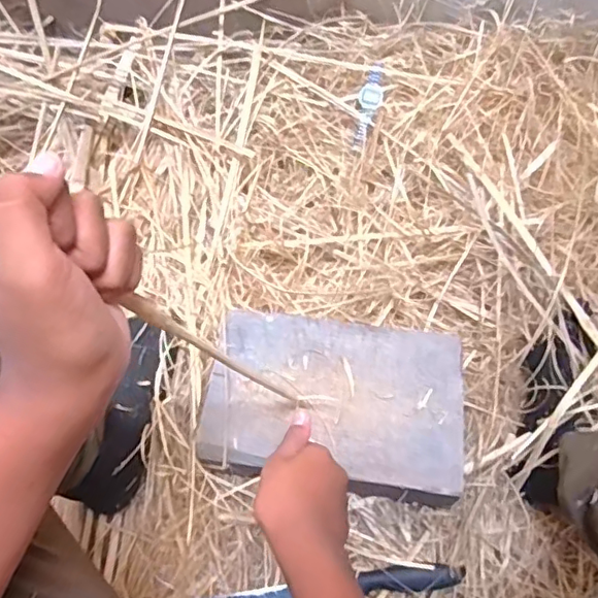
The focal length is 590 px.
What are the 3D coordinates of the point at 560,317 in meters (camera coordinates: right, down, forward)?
(0.302, 0.021, 0.682)

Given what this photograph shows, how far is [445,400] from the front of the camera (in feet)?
2.053

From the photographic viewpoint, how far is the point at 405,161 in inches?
31.47

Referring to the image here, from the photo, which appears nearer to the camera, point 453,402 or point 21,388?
point 21,388

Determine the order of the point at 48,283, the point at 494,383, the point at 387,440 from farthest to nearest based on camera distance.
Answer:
the point at 494,383, the point at 387,440, the point at 48,283

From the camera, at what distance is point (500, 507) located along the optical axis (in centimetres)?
70.4

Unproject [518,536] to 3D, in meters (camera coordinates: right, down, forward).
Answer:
(0.253, 0.274, 0.682)

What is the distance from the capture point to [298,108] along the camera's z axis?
2.817ft

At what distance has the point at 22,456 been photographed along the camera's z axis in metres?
0.265

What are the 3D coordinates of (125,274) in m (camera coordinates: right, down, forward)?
(-0.089, -0.012, 0.302)

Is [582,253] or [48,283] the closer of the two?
[48,283]

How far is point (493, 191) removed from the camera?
0.766m

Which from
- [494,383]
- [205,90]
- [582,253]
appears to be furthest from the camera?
[205,90]

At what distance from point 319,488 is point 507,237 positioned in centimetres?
43.1

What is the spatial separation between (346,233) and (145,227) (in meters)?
0.284

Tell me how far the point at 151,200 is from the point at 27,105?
0.929ft

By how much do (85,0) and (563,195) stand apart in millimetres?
835

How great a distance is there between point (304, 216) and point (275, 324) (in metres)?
0.212

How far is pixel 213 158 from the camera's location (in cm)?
86.0

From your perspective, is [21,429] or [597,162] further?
[597,162]

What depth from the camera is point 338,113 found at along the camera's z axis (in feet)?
2.822

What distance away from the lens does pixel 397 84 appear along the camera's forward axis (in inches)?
34.26

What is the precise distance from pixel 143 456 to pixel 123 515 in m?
0.123
